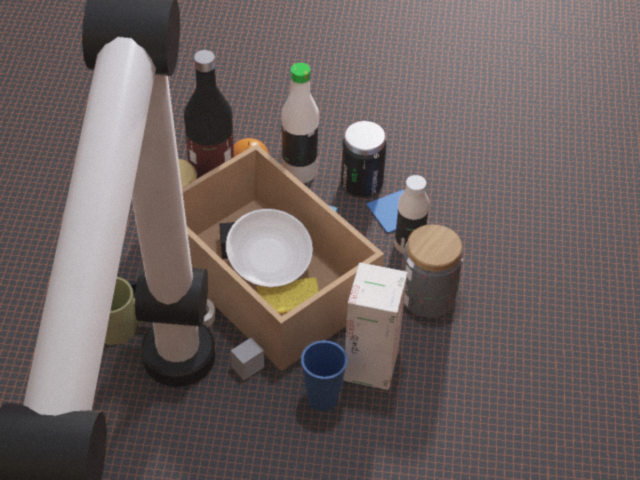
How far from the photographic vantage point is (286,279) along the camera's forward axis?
77.25 inches

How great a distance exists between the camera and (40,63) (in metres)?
2.334

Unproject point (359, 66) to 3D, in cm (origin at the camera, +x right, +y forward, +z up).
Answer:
(7.3, 234.6, 32.0)

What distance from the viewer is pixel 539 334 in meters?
1.957

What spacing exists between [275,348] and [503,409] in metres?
0.347

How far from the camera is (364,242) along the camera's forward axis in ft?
6.276

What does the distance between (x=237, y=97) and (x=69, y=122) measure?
0.301 meters

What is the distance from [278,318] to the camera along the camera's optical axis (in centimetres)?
181.7

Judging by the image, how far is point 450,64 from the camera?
92.69 inches

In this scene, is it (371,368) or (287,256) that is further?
(287,256)

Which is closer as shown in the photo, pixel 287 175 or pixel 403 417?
pixel 403 417

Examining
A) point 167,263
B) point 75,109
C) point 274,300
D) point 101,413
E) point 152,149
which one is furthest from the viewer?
point 75,109

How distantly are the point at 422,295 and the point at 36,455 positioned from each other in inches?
35.39

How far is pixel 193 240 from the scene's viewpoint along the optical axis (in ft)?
6.274

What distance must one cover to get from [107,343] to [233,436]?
254mm

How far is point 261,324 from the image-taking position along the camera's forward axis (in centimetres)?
187.2

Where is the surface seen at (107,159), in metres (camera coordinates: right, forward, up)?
(-0.213, 1.273, 0.081)

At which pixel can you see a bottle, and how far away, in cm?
(411, 210), 197.6 cm
